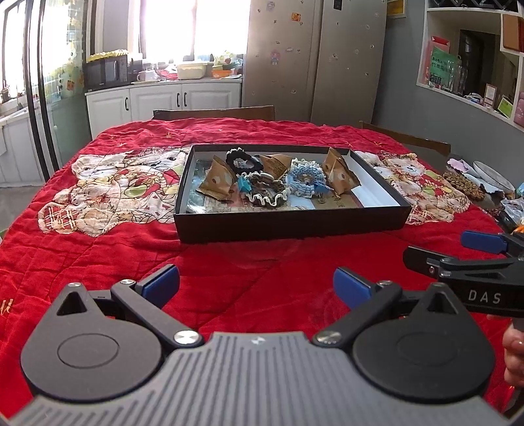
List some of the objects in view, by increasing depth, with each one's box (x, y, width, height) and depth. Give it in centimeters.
black shallow box: [175, 144, 236, 99]; 29.2 cm
brown paper packet: [196, 156, 41, 45]; 33.6 cm
brown paper packet: [322, 147, 39, 49]; 36.3 cm
brown paper packet: [258, 154, 34, 26]; 38.3 cm
blue hair scrunchie: [286, 164, 40, 34]; 39.4 cm
black hair scrunchie: [225, 147, 39, 28]; 41.2 cm
wooden chair: [360, 121, 91, 51]; 74.4 cm
wooden chair: [153, 106, 122, 15]; 86.7 cm
gray refrigerator: [242, 0, 145, 126]; 130.5 cm
black microwave: [84, 55, 46, 36]; 147.9 cm
white mug: [137, 70, 22, 11]; 163.9 cm
clear plastic container: [177, 61, 30, 19]; 168.4 cm

